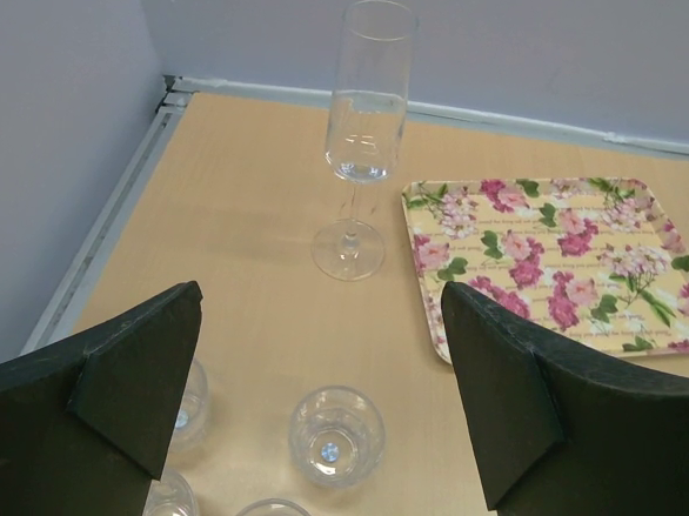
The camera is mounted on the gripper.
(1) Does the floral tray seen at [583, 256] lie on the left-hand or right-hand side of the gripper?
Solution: right
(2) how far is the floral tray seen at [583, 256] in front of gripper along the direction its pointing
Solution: roughly 206mm
